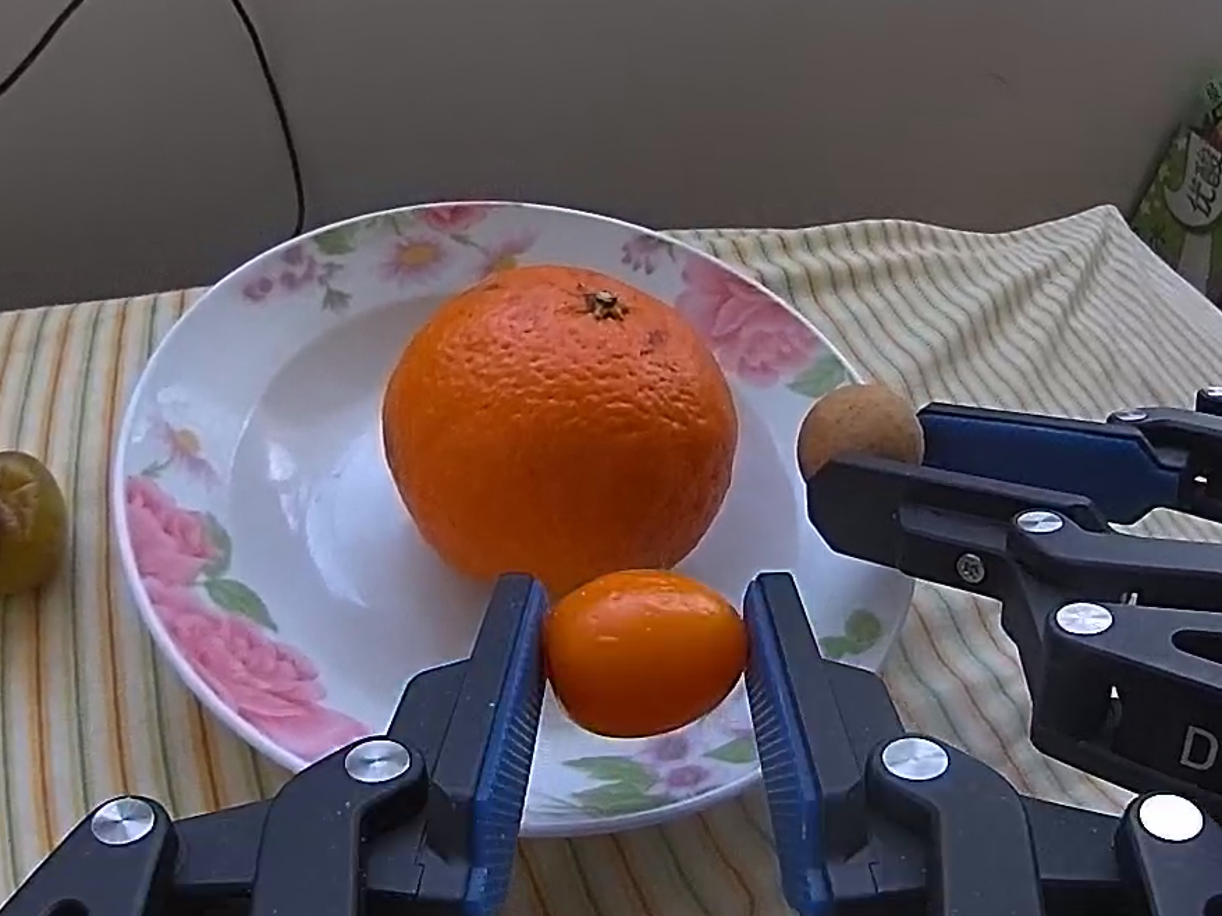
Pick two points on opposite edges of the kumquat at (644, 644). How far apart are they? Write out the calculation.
Real span ≈ 2.3 cm
Edge pixels: (641, 569), (650, 739)
Span in the image = sqrt((650 - 641)^2 + (739 - 569)^2) = 170 px
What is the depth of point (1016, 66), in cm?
56.2
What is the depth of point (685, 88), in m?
0.479
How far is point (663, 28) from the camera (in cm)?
44.6
